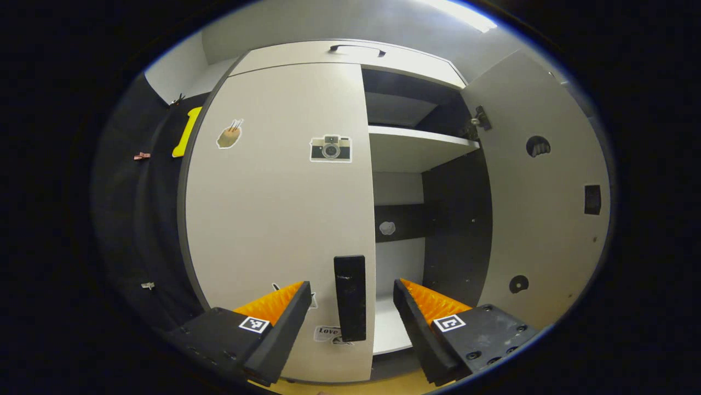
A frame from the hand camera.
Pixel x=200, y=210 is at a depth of 16.5cm.
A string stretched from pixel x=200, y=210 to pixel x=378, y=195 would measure 44.2cm.
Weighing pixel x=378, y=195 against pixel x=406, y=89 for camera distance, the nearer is pixel x=406, y=89.
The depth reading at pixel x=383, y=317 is 36.7cm.
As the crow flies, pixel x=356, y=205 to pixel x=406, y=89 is 32.1cm.
